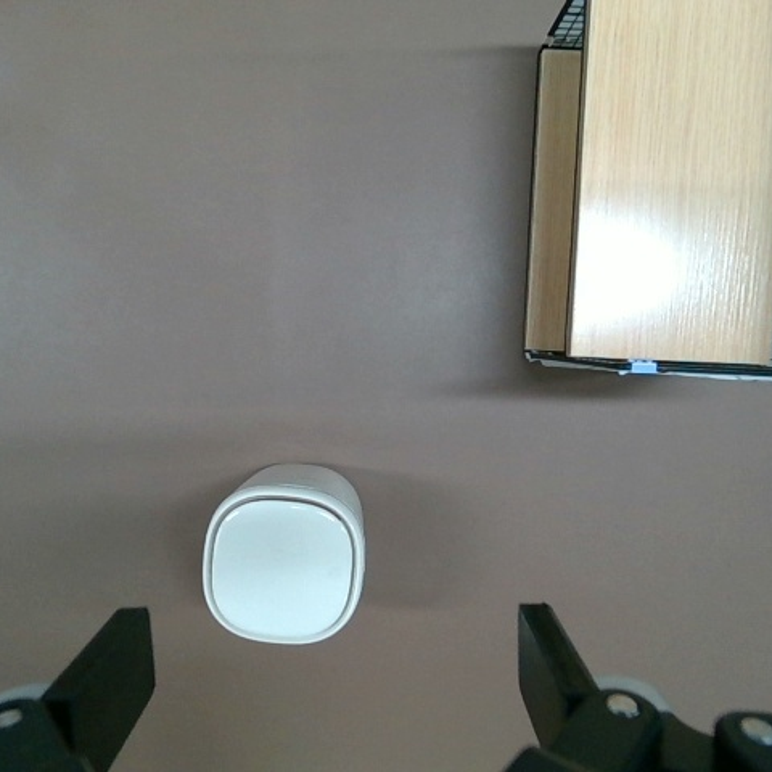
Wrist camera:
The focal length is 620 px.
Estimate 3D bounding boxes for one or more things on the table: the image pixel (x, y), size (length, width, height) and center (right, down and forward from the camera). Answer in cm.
white plastic container: [283, 558]; [13.4, 13.0, 13.9]; [-8.5, 14.3, 58.0] cm

